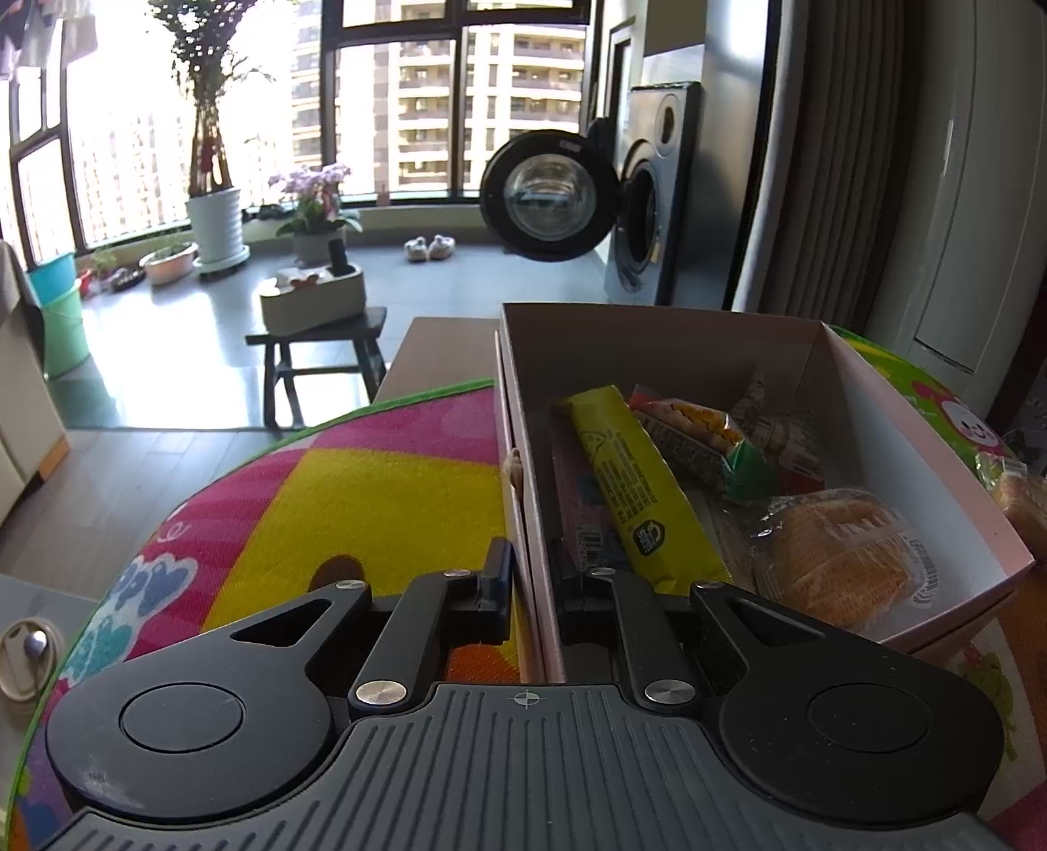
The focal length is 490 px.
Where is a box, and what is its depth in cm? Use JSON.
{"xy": [554, 349], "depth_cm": 24.6}
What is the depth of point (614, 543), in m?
0.174
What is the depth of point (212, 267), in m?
1.944
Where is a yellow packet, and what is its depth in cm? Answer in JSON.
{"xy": [671, 550], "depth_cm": 15.5}
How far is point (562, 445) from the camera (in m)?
0.214
